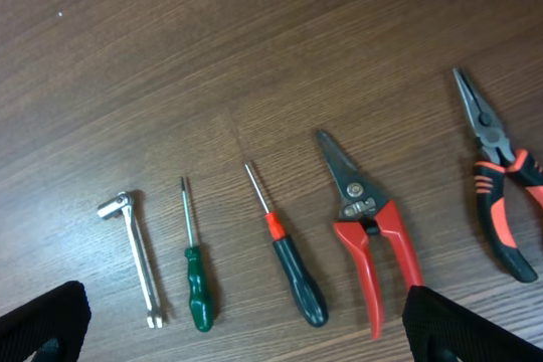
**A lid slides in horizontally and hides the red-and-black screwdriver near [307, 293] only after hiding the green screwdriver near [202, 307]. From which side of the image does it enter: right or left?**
left

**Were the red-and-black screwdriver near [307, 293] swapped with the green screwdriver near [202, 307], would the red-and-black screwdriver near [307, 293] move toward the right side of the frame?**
no

